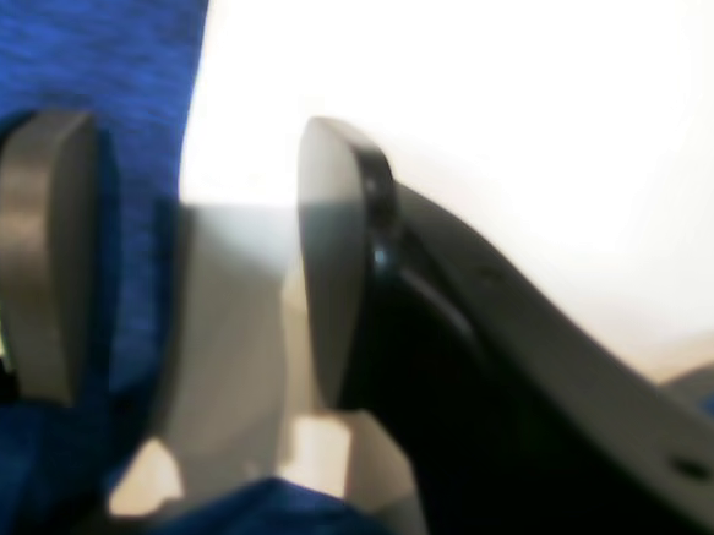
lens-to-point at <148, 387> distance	4.5 inches
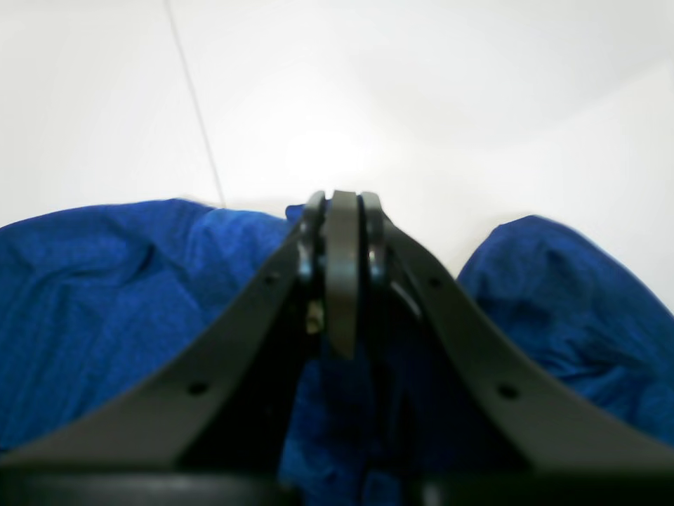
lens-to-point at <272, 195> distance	9.1 inches
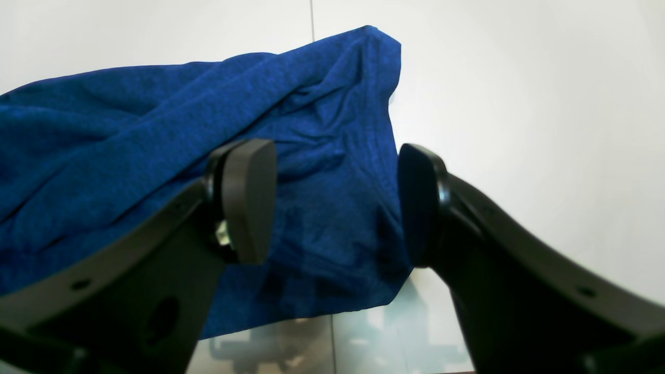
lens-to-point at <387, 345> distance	8.3 inches
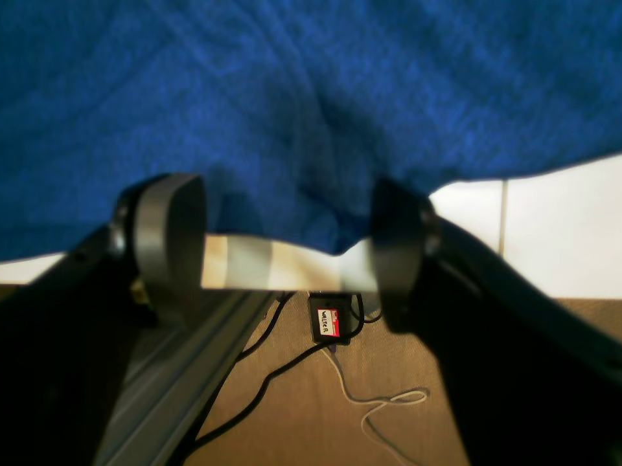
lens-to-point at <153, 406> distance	8.8 inches
